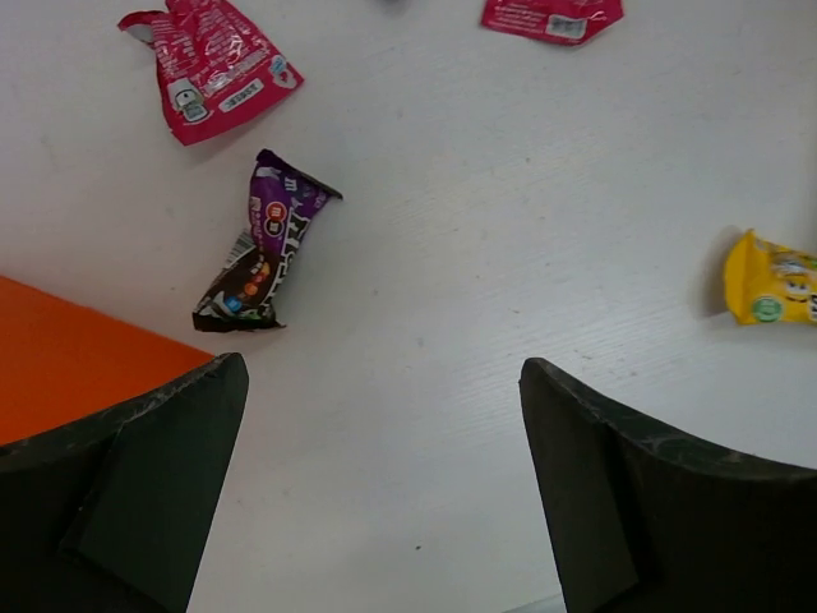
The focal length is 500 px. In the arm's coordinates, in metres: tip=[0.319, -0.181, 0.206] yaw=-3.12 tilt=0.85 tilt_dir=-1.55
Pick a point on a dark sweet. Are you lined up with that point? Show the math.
Dark sweet: at (268, 243)
Going straight down, the gripper lands at: (393, 326)
Error right in the picture ≈ -0.074 m
Error up in the picture ≈ 0.053 m
Picture right, in the arm's axes = (cos(yaw), sin(yaw)) = (cos(-3.12), sin(-3.12)) = (-1.000, -0.022)
Picture up, in the arm's axes = (-sin(yaw), cos(yaw)) = (0.022, -1.000)
Move = error right * picture right + error up * picture up = -0.074 * (-1.000, -0.022) + 0.053 * (0.022, -1.000) = (0.075, -0.051) m
New position = tip + move = (0.319, -0.181) + (0.075, -0.051) = (0.394, -0.232) m
Distance to move = sqrt(0.075^2 + (-0.051)^2) = 0.091 m
Lined up (within 0.02 m)? 0.091 >= 0.02, so no
